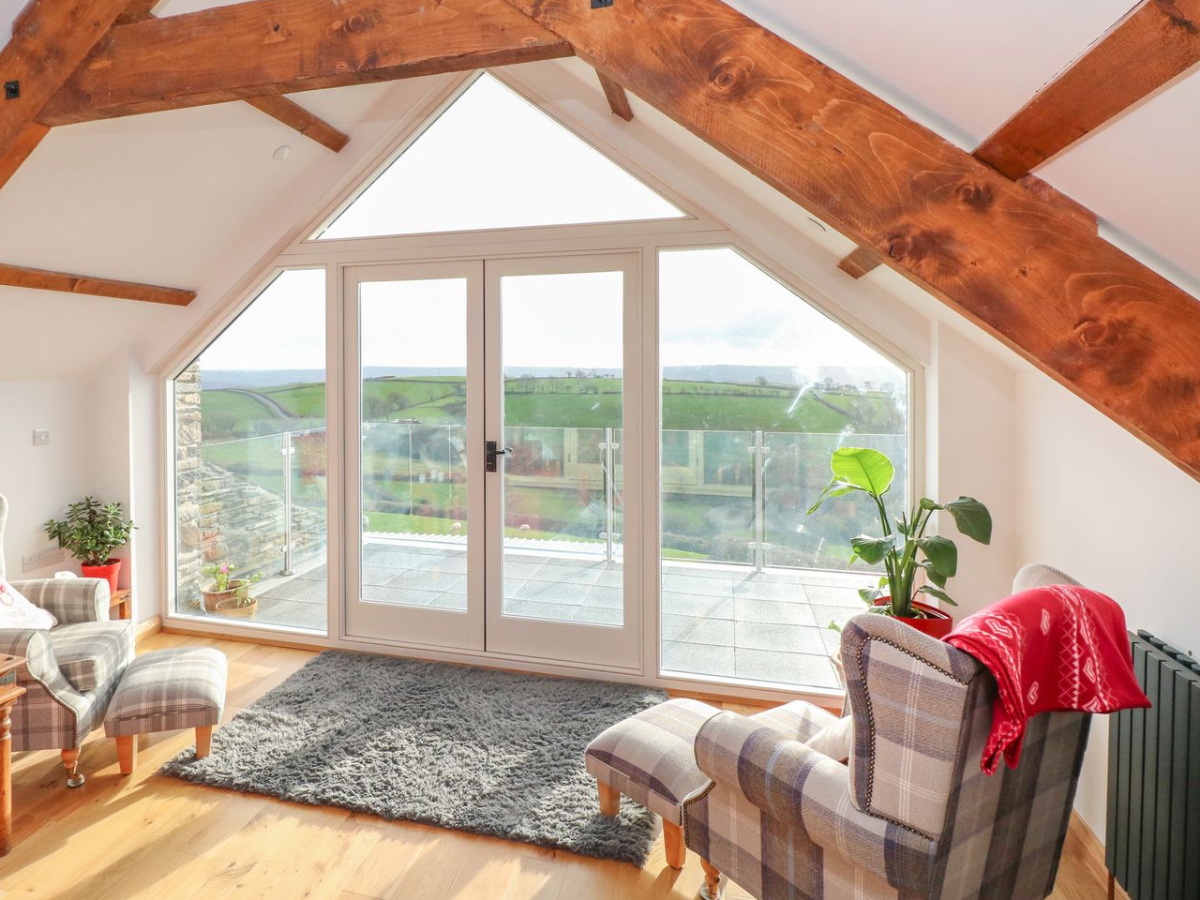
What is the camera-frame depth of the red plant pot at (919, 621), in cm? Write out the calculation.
Opposite edges: (878, 598), (950, 632)
Real size across the view ≈ 27.7 cm
Apparent size = sqrt((950 - 878)^2 + (632 - 598)^2) = 80 px
Focal length ≈ 790 px
Distance = focal length * real size / apparent size = 790 * 27.7 / 80 = 273.5 cm
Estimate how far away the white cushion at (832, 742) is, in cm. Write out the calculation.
Opposite edges: (846, 715), (846, 764)
Real size across the view ≈ 11.9 cm
Apparent size = 764 - 715 = 49 px
Distance = focal length * real size / apparent size = 790 * 11.9 / 49 = 191.9 cm
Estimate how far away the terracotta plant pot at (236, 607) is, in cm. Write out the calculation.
Opposite edges: (215, 606), (258, 606)
Real size across the view ≈ 24.3 cm
Apparent size = 258 - 215 = 43 px
Distance = focal length * real size / apparent size = 790 * 24.3 / 43 = 446.4 cm
